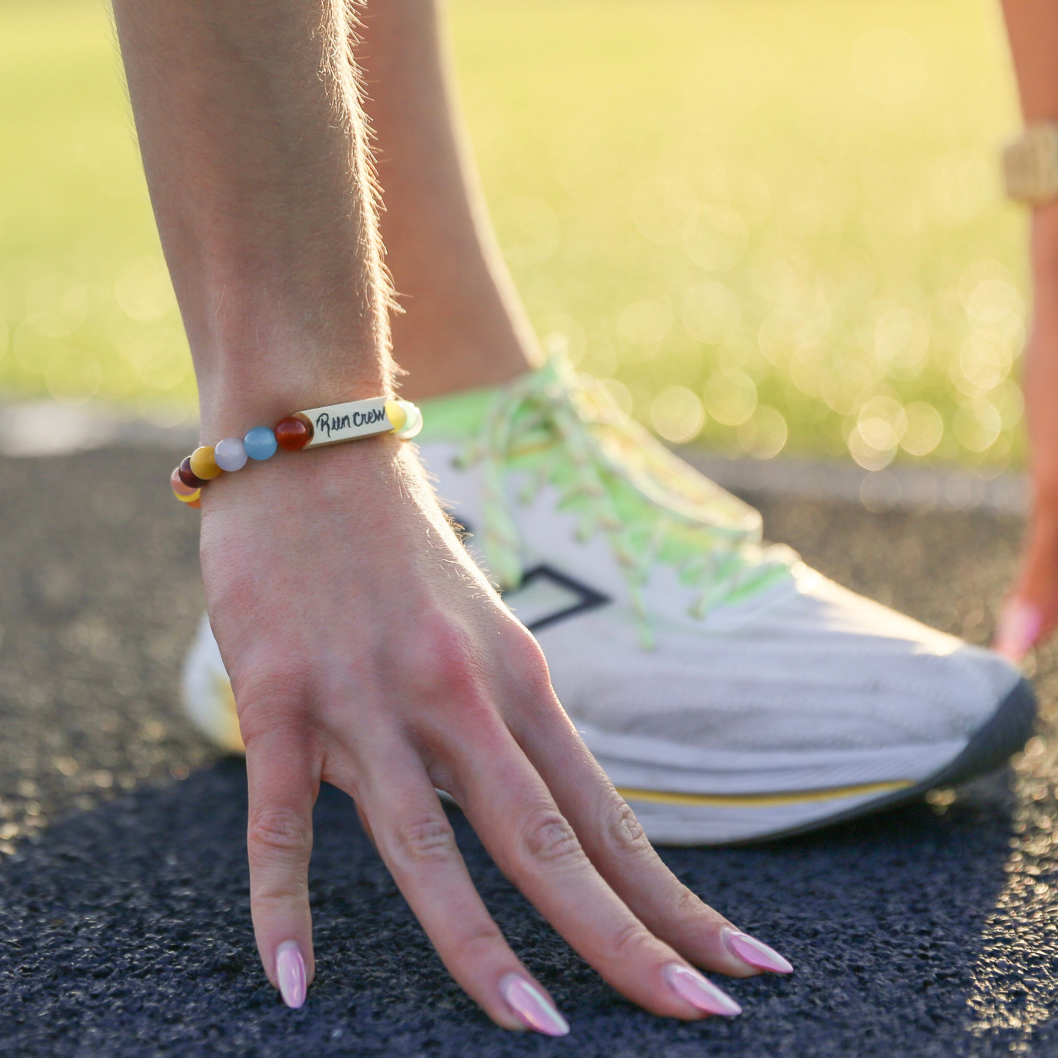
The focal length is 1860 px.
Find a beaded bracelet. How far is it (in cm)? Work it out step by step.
Position in the image: (294, 439)
Edges: (169, 477), (413, 405)
Span in the image = sqrt((413 - 169)^2 + (477 - 405)^2) = 254 px
Actual span ≈ 6.1 cm
Distance from the camera = focal length * actual span / span in the image = 1860 * 6.1 / 254 = 44.7 cm
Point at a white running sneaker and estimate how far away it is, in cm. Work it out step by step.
Position in the image: (692, 633)
Edges: (425, 461), (978, 772)
Span in the image = sqrt((978 - 425)^2 + (772 - 461)^2) = 634 px
Actual span ≈ 19.1 cm
Distance from the camera = focal length * actual span / span in the image = 1860 * 19.1 / 634 = 56.0 cm
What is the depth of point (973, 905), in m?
0.498
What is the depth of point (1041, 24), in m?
0.633
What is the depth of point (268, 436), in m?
0.444
